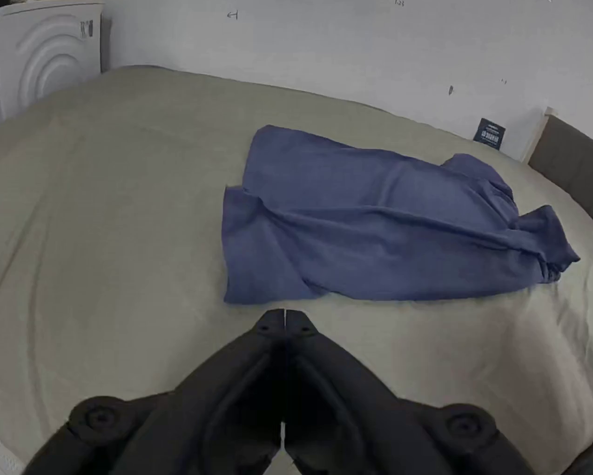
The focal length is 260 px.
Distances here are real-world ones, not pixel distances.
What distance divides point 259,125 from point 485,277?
49.4cm

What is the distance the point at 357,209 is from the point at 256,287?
171 millimetres

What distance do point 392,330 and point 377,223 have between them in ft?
0.489

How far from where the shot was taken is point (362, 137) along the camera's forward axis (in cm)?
59.9

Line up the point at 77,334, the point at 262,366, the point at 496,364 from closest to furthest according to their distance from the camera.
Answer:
the point at 262,366 → the point at 77,334 → the point at 496,364

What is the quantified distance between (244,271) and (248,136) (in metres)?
0.310

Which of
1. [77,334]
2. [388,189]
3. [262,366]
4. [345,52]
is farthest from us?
[345,52]

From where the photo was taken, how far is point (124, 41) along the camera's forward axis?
2.649 feet

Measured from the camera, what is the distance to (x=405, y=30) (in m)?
0.767

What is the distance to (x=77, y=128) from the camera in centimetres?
37.3

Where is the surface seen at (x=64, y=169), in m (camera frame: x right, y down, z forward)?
(-0.353, -0.090, 0.288)

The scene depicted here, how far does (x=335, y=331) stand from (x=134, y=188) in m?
0.293

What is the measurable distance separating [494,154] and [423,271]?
97.7cm

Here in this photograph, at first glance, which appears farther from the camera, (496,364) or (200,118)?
(200,118)

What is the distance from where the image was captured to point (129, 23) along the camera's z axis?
751 millimetres

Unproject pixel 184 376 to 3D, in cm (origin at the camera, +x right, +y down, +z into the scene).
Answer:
(-8.1, 10.6, 16.9)

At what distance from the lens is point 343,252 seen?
0.286m

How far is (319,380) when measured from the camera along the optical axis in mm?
74

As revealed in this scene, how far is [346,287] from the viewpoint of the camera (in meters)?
0.256

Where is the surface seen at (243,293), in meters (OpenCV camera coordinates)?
(-0.047, 0.051, 0.231)

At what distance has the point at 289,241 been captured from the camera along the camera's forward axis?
286mm

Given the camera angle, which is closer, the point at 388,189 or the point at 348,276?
the point at 348,276

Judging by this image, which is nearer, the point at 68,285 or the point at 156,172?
the point at 68,285
